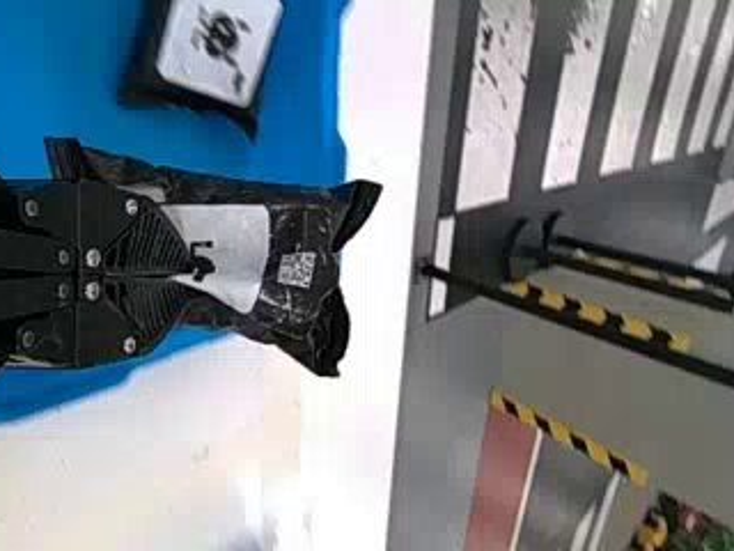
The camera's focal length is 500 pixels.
Q: Please give distance of the surface at (540, 425) from the surface at (680, 329). Use m. No need to be exact. Return JSON.
A: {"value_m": 0.8}
Q: depth of the surface at (473, 143)
Use m. No need to be exact. Return JSON.
A: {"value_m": 2.0}
Q: Guess how far the surface at (700, 203) is from the lens. Use m. No need to be exact. Return JSON.
A: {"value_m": 5.3}
Q: Is the surface at (540, 425) less than 2m out from the lens? Return JSON.
A: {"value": false}
Q: Compute the depth of the surface at (732, 492) in camera coordinates. Use m. No need to be exact. Return JSON.
A: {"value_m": 2.0}
Q: Looking at this photo, is the surface at (544, 485) farther from the camera than the surface at (680, 329)? Return JSON.
A: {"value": true}
